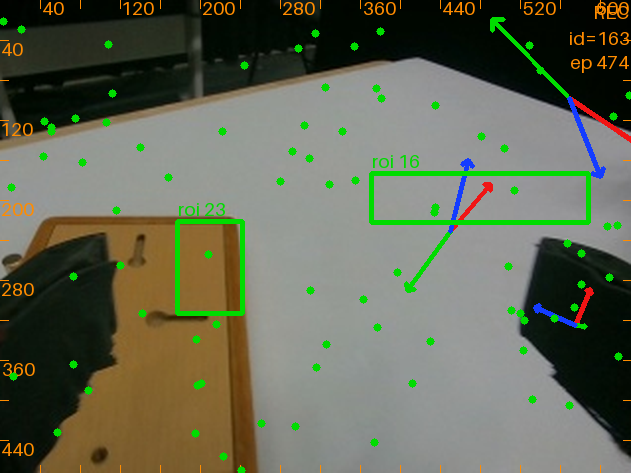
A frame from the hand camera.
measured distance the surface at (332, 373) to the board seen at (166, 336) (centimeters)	9
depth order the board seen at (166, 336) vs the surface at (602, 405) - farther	board seen at (166, 336)
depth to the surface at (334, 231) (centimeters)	32
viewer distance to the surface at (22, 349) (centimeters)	6
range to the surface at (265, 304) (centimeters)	25
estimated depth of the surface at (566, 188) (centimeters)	41
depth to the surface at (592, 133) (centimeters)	53
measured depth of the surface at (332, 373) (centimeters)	22
